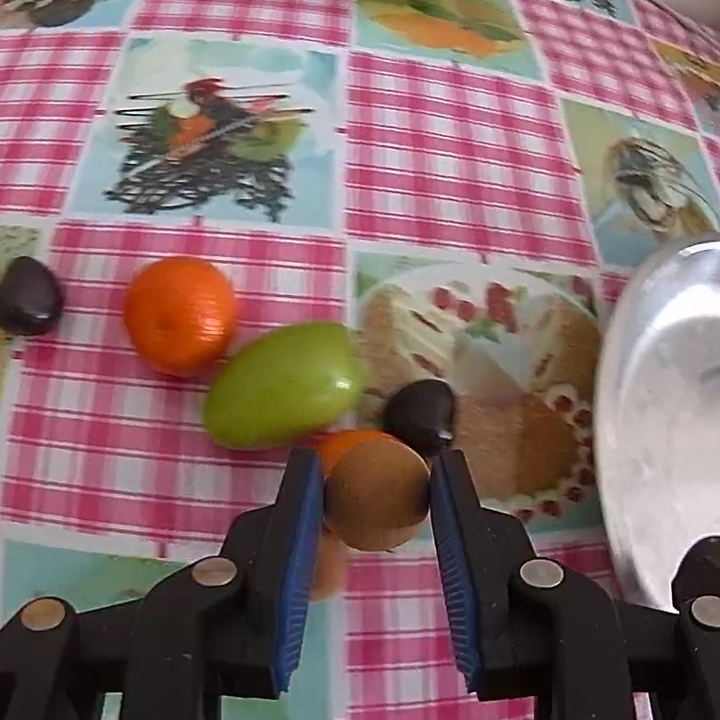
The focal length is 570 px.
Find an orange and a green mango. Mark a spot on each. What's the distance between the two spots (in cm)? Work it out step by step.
Orange: pixel (182, 300), depth ≈ 17.6 cm
Green mango: pixel (295, 379), depth ≈ 17.5 cm
Difference across the image ≈ 4.5 cm
Depth difference = 17.6 - 17.5 = 0.1 cm
Straight-line distance = √(difference across the image² + depth difference²) = √(4.5² + 0.1²) = 4.5 cm
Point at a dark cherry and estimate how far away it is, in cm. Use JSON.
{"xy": [28, 295], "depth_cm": 17.8}
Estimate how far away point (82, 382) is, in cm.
19.0
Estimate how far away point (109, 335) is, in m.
0.20
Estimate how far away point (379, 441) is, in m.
0.13
